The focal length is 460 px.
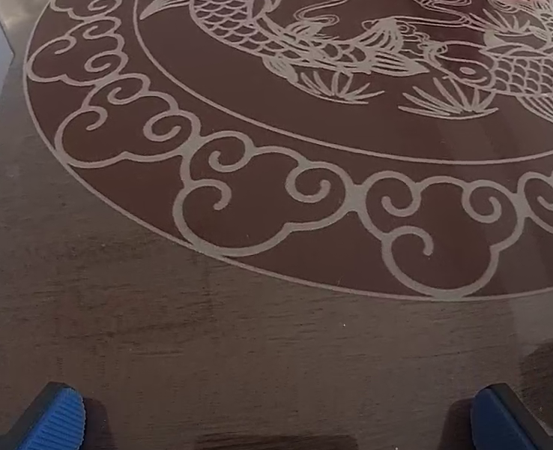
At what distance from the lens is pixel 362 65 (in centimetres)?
17.5

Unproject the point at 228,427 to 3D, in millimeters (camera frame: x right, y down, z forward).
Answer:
(-12, 50, 107)

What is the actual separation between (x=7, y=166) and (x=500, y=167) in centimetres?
17.9

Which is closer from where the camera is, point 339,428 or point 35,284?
point 339,428

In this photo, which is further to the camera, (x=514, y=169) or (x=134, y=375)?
(x=514, y=169)

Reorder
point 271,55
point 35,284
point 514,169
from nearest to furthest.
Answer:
point 35,284, point 514,169, point 271,55

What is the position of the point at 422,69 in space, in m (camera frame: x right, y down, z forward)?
(0.060, -0.064, 0.175)

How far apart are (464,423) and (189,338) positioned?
7.7 cm

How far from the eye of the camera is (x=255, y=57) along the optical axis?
0.580 feet

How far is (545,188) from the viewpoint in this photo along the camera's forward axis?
0.14 metres

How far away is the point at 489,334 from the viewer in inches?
4.67

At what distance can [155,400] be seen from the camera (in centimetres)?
11.0

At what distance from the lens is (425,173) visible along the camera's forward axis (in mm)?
147

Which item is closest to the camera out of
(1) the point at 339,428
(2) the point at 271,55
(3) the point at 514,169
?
(1) the point at 339,428

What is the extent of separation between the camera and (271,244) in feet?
0.44

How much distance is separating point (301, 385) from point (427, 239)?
2.28 inches

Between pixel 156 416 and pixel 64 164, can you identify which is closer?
pixel 156 416

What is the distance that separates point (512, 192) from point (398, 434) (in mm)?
90

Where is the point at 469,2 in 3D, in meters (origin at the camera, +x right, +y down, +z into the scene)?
(0.100, -0.118, 0.207)

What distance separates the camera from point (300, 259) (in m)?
0.13

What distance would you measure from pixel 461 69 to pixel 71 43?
0.17m

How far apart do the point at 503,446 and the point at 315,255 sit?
7.3cm

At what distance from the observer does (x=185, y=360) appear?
0.12 meters
